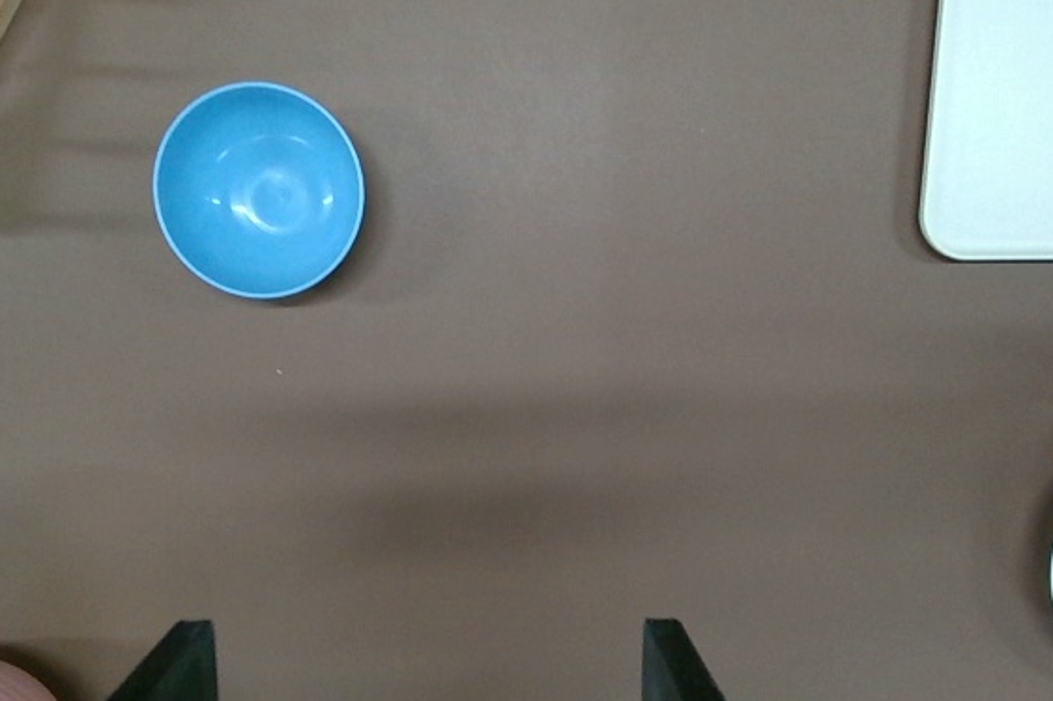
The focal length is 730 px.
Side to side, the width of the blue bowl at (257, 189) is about one hundred thirty-four millimetres.
